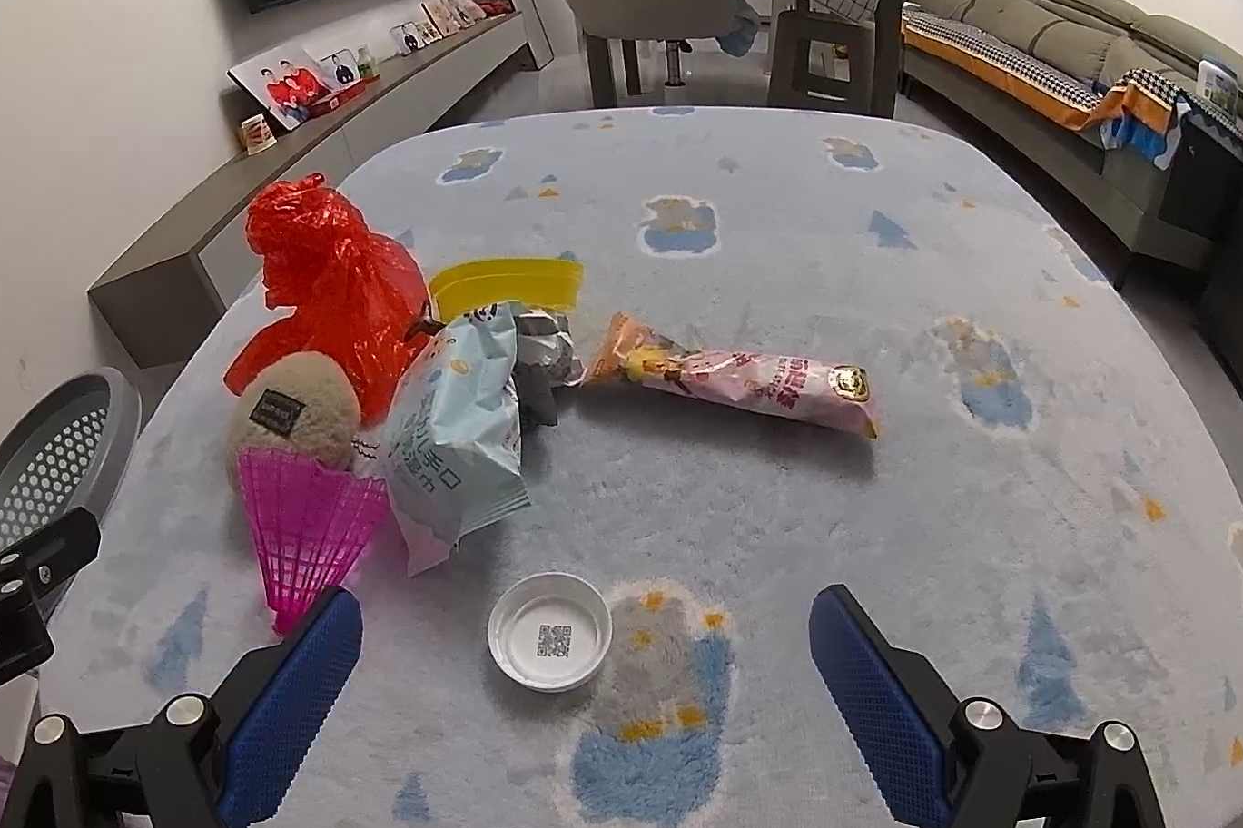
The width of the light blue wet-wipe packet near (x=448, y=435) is 5.2 centimeters.
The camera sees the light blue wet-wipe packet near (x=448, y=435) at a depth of 17.6 centimeters.
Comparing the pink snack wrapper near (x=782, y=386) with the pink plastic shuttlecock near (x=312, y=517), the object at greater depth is the pink snack wrapper.
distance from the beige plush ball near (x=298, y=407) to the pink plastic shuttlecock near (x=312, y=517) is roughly 6.3 centimeters
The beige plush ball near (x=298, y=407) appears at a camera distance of 21.2 centimeters.
